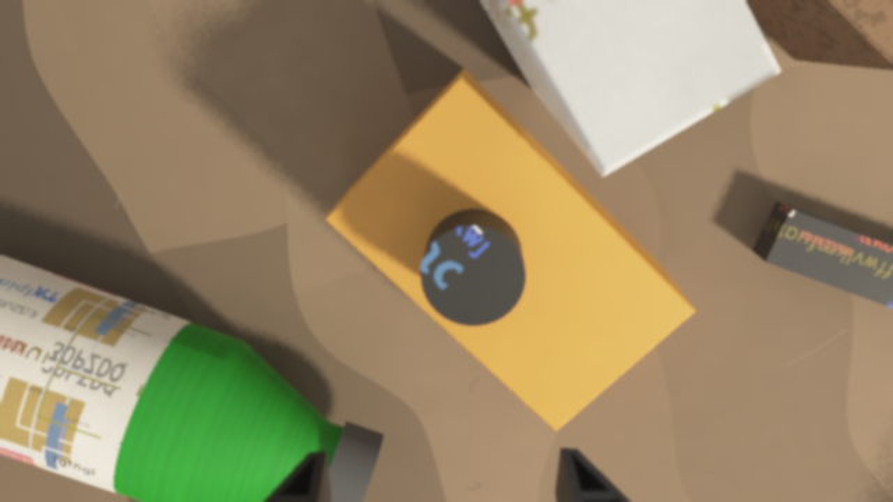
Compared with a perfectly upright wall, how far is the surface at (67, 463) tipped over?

66°

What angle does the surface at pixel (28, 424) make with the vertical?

88°

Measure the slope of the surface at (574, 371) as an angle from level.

0°

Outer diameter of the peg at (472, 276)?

2.7 centimeters

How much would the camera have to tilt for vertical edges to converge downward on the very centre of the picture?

16°

